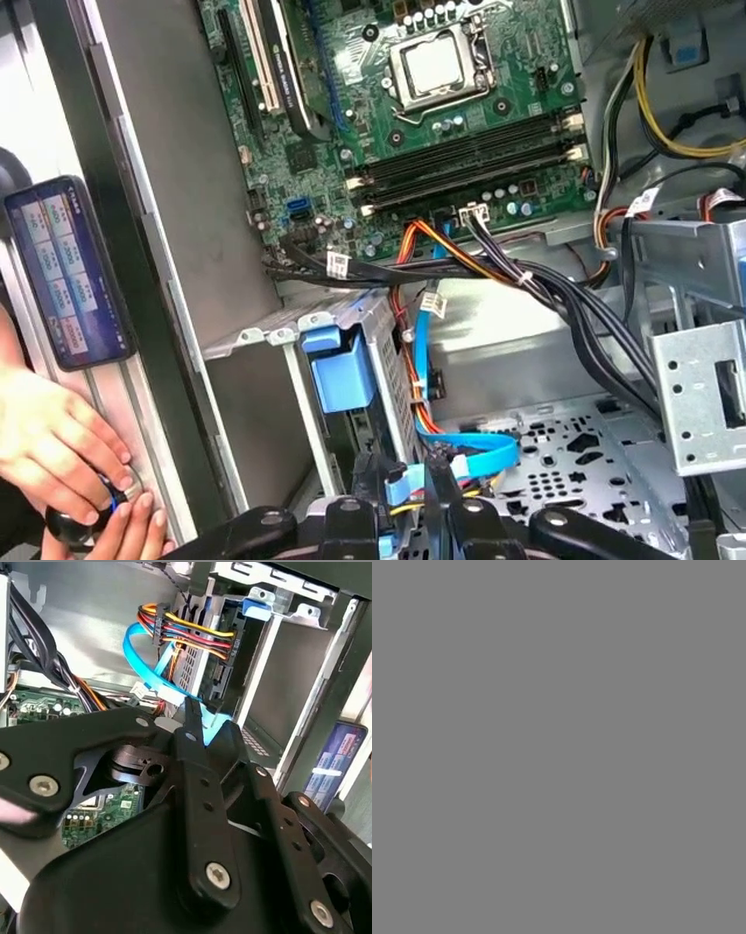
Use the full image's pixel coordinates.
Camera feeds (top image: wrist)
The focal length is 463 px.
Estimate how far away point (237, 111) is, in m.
0.347
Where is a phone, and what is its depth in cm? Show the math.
Position in the image: (68, 275)
Edges: (40, 183), (102, 363)
Apparent size = √((102 - 40)² + (363 - 183)²) = 190 px
Actual size ≈ 16.4 cm
Distance from the camera = focal length · actual size / apparent size = 463 · 16.4 / 190 = 40.0 cm
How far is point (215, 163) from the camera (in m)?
0.321
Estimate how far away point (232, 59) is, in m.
0.336
